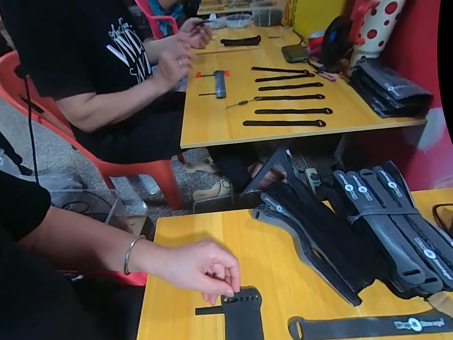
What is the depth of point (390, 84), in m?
0.572
